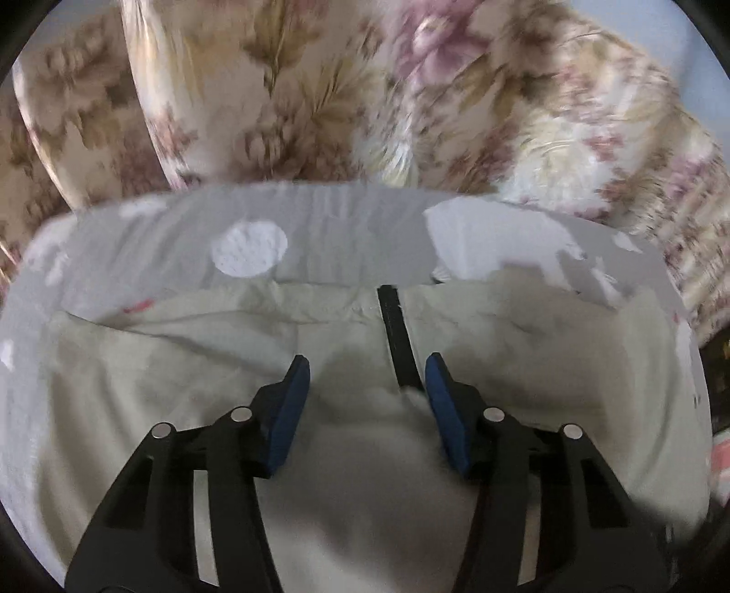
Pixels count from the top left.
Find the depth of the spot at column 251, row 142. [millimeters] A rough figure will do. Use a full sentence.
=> From the viewpoint of this photo, the spot at column 251, row 142 is 232 millimeters away.
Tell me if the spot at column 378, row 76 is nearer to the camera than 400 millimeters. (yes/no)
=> Yes
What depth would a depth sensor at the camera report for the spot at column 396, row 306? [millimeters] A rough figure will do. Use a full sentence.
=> The camera sees the spot at column 396, row 306 at a depth of 172 millimeters.
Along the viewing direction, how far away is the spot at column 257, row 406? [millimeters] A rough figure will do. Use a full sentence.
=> The range from the camera to the spot at column 257, row 406 is 82 millimeters.
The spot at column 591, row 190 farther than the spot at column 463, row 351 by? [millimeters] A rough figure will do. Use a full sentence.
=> Seen from the camera, the spot at column 591, row 190 lies further off than the spot at column 463, row 351 by about 107 millimeters.
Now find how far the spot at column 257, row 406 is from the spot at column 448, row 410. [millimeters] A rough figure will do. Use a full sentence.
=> The Euclidean distance from the spot at column 448, row 410 to the spot at column 257, row 406 measures 65 millimeters.
